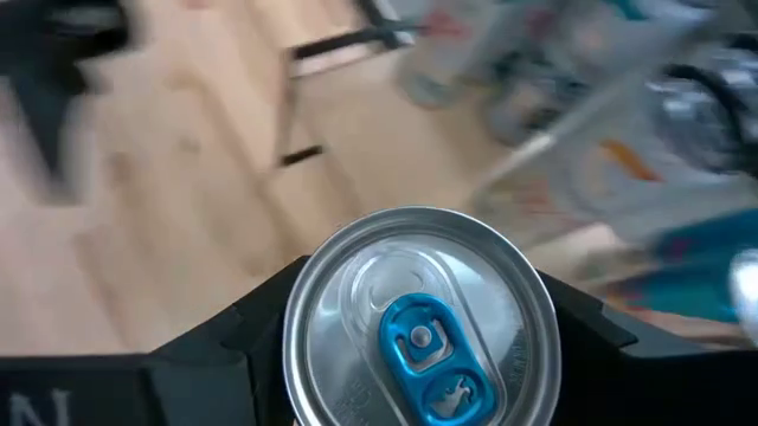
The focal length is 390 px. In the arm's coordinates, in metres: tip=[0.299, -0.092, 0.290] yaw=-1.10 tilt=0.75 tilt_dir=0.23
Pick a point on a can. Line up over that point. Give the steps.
Can: pixel (422, 318)
Where the gripper would land: (414, 274)
Gap right in the image ~ -0.009 m (as if seen from straight overhead; perspective puts the point's pixel right of the landing spot)
Gap up in the image ~ -0.015 m
Image right, in the arm's axes = (cos(yaw), sin(yaw)) = (cos(-1.10), sin(-1.10)) = (0.454, -0.891)
Image up, in the arm's axes = (-sin(yaw), cos(yaw)) = (0.891, 0.454)
Move = gap right * image right + gap up * image up = -0.009 * (0.454, -0.891) + (-0.015) * (0.891, 0.454) = (-0.017, 0.001) m
Target = tip + move = (0.299, -0.092) + (-0.017, 0.001) = (0.282, -0.091) m
Length of the move = sqrt((-0.017)**2 + 0.001**2) = 0.017 m
Lined up to begin with (within 0.02 m)? 0.017 < 0.02, so yes
